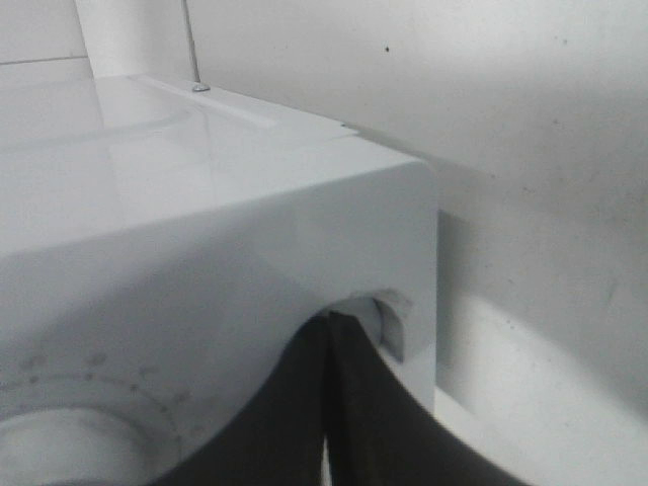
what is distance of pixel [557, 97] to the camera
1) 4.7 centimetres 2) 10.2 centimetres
2)
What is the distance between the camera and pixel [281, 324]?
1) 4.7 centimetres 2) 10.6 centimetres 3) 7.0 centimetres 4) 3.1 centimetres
2)
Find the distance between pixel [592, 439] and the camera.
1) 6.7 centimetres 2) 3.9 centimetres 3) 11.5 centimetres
3)
